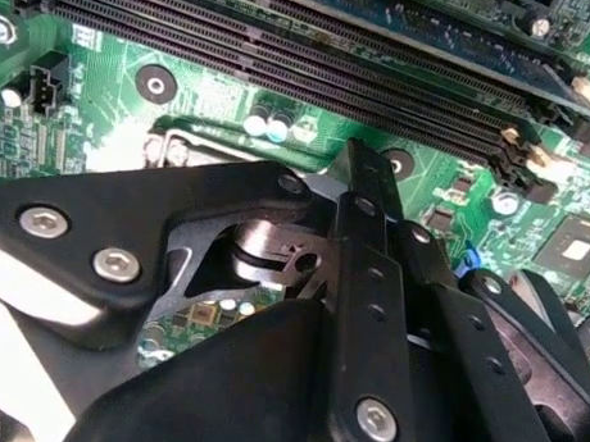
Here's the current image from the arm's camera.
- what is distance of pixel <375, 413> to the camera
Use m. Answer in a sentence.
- Pixel <375, 413> has a depth from the camera of 0.066 m.
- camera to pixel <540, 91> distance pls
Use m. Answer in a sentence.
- The estimated depth of pixel <540, 91> from the camera is 0.105 m.
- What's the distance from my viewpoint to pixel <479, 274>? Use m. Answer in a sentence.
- The estimated depth of pixel <479, 274> from the camera is 0.120 m.
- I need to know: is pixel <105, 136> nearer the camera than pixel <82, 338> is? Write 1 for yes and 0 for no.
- 0
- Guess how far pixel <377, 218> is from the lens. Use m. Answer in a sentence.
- Pixel <377, 218> lies at roughly 0.120 m from the camera.
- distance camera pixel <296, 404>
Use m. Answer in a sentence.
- The photo places pixel <296, 404> at a depth of 0.072 m.
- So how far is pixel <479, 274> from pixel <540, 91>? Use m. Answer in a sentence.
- The direct distance between pixel <479, 274> and pixel <540, 91> works out to 0.044 m.
